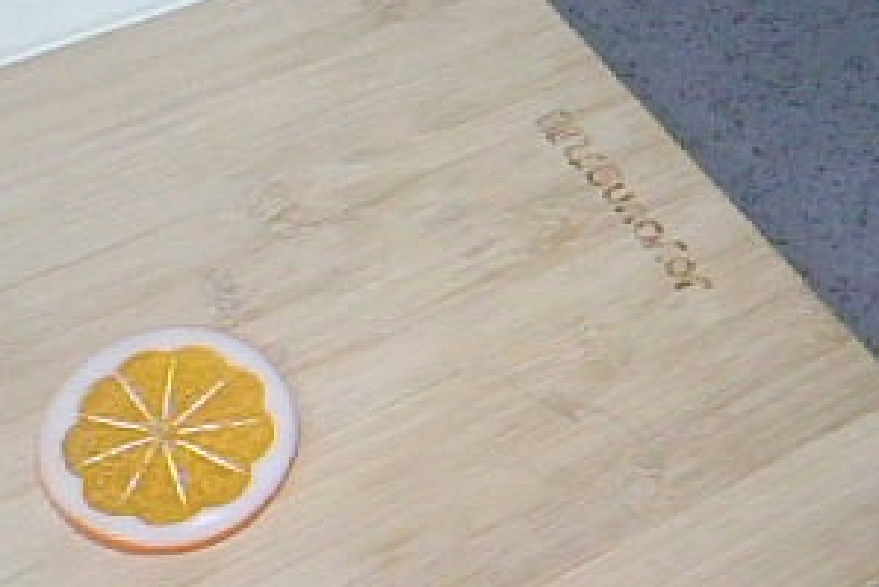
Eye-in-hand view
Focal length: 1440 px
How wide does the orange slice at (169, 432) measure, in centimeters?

5.7

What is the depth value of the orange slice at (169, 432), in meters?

0.324

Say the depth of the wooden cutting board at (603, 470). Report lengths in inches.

12.9

